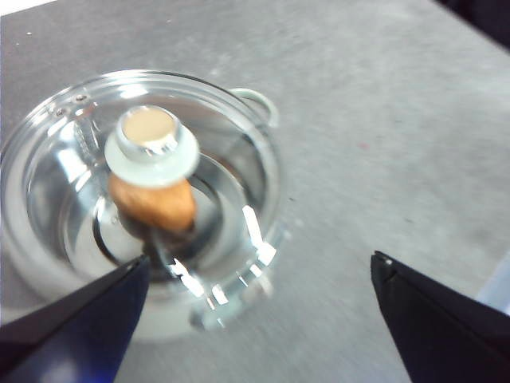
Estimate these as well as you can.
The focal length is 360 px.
For the potato versus the knob in the camera frame, the vertical direction is down.
Horizontal direction the knob must be moved in the image to align with the gripper: right.
To avoid the potato, the gripper should sidestep right.
